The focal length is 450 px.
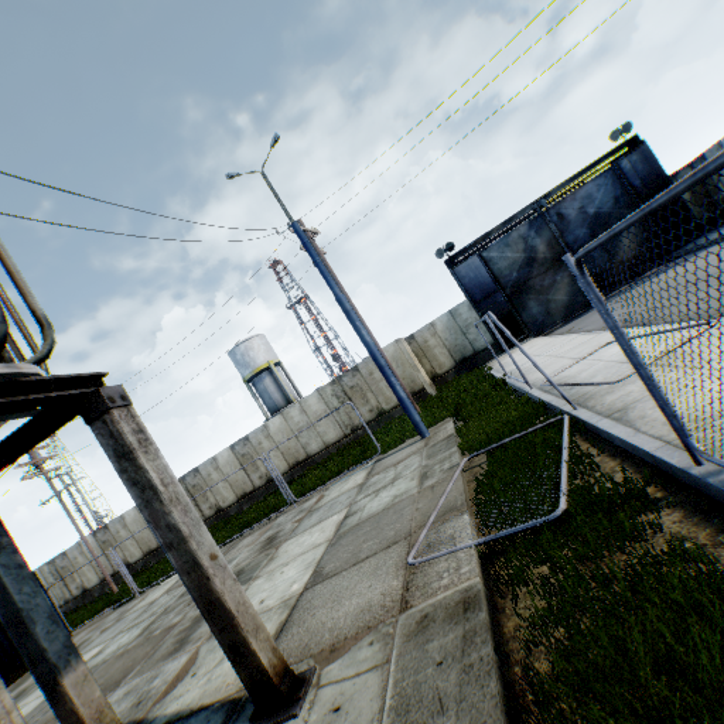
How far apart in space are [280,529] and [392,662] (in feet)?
32.4

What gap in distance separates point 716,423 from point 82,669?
7.10 m

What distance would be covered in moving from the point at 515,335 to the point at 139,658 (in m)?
22.5

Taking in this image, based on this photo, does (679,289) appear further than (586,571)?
Yes

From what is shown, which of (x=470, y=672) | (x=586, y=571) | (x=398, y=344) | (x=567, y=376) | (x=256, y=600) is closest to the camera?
(x=470, y=672)

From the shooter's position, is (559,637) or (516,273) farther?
(516,273)

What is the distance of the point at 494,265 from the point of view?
2559cm

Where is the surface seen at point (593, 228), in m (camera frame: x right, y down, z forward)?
(12.03, -6.87, 24.72)

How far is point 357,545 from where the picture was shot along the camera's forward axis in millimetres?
7454

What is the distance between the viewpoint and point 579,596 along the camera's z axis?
11.5ft

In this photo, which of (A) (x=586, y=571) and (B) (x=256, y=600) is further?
(B) (x=256, y=600)

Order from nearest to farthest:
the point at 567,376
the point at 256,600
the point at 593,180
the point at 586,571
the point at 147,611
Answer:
the point at 586,571 → the point at 256,600 → the point at 567,376 → the point at 147,611 → the point at 593,180

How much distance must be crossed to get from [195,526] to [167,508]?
34 cm

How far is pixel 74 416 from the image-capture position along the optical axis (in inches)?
177

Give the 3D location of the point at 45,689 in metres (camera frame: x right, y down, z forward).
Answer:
(-3.30, 3.43, 4.37)

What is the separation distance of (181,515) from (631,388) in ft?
22.1

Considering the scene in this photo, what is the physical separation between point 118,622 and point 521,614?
15.1 m

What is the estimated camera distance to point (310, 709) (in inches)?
148

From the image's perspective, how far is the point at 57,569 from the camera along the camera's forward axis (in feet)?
88.9

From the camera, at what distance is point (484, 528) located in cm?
531

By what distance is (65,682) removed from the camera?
434 cm

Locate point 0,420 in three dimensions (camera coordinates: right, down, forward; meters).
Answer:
(-3.11, 0.51, 3.74)

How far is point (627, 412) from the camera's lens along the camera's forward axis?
20.8 ft
